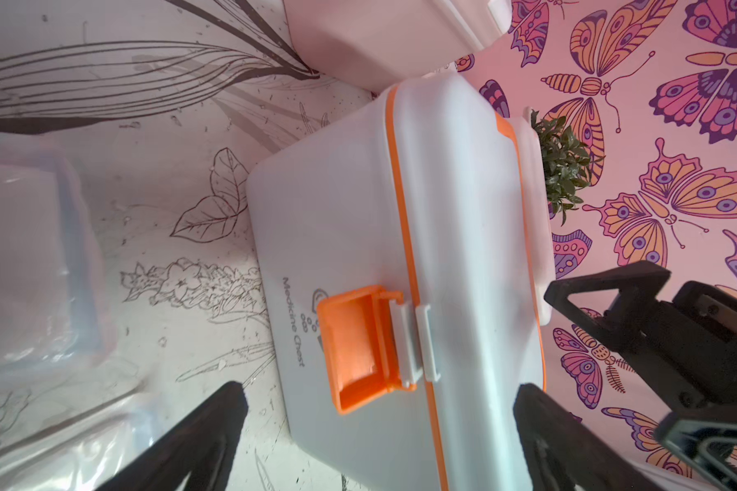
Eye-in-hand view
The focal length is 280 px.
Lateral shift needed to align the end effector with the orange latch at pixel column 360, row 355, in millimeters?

9 mm left

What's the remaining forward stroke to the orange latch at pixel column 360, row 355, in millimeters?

25 mm

